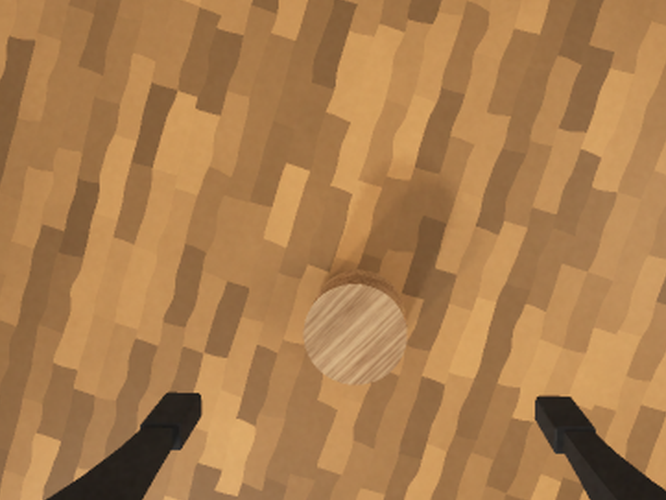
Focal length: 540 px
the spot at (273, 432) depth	25.9cm.
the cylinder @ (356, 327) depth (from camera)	21.7cm.
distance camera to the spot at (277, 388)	25.6cm.
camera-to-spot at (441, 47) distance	22.3cm.
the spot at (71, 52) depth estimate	24.0cm.
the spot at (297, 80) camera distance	23.2cm.
